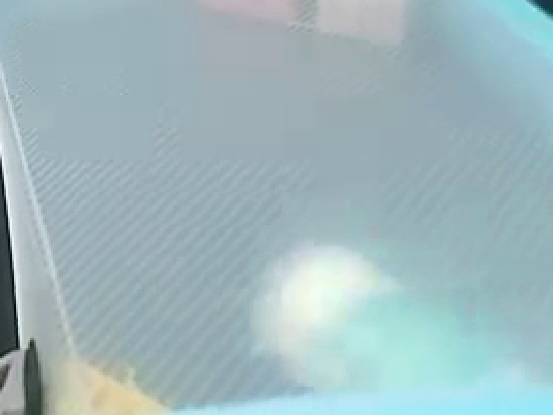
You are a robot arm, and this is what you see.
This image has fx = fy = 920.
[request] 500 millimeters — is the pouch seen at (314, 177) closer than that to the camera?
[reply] Yes.
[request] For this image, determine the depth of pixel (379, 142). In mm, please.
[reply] 216
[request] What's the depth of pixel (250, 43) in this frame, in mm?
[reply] 244
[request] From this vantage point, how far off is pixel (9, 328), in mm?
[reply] 267
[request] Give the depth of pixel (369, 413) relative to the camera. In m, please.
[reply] 0.108
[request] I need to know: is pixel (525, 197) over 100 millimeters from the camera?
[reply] Yes.
